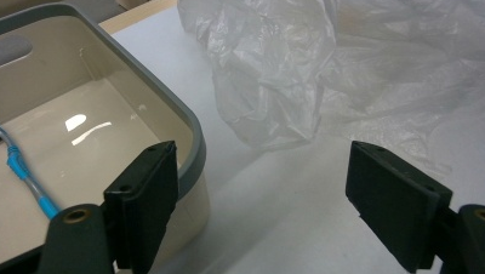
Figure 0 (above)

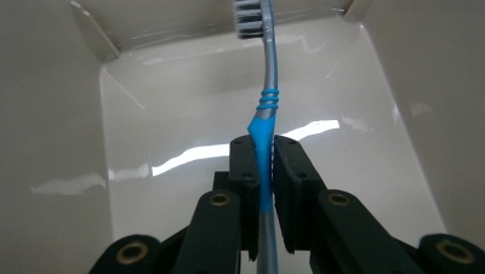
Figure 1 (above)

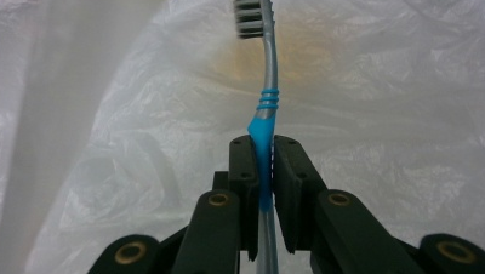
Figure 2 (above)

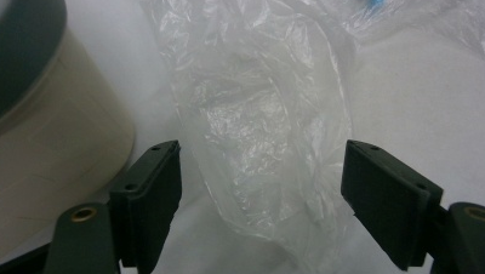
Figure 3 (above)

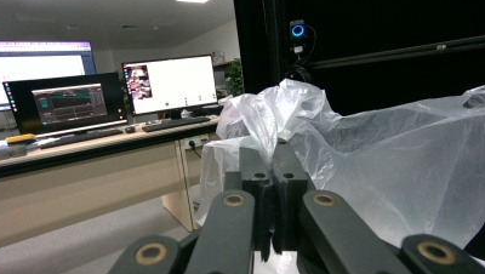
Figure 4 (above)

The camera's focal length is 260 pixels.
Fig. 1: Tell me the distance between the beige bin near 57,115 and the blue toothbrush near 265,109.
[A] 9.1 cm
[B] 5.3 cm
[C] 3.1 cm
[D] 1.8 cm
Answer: [A]
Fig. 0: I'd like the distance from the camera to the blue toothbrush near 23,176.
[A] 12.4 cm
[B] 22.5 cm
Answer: [B]
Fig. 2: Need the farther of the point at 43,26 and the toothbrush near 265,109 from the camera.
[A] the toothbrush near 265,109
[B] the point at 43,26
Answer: [B]
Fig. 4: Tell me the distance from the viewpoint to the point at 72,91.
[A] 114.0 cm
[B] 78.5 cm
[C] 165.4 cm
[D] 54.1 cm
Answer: [C]
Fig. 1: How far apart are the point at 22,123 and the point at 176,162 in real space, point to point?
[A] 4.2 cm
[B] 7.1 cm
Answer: [B]
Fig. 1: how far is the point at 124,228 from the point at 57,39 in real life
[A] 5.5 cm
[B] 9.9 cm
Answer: [B]
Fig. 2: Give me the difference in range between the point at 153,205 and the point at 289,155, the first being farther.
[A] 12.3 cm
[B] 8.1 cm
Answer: [B]
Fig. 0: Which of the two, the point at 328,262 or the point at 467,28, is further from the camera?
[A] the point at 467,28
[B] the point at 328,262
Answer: [A]
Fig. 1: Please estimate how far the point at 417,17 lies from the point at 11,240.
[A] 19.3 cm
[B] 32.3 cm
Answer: [A]
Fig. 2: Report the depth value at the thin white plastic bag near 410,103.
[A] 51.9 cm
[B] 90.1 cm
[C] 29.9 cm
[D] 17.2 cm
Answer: [D]
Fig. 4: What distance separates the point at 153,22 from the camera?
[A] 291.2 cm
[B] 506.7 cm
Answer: [B]
